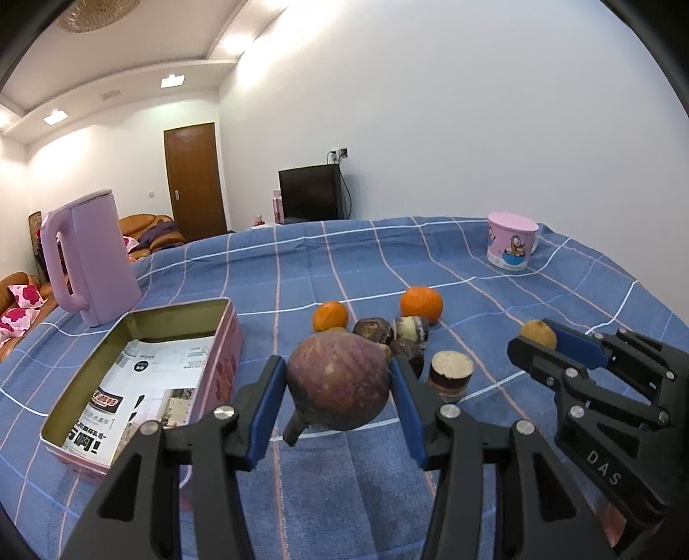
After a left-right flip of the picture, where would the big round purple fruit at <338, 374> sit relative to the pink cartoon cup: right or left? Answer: Right.
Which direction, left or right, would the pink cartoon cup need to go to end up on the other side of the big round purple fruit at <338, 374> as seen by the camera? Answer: Left.
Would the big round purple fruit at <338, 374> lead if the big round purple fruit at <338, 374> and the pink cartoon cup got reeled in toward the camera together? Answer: Yes.
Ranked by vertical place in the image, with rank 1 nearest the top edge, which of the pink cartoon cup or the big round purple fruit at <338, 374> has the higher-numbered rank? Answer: The big round purple fruit.
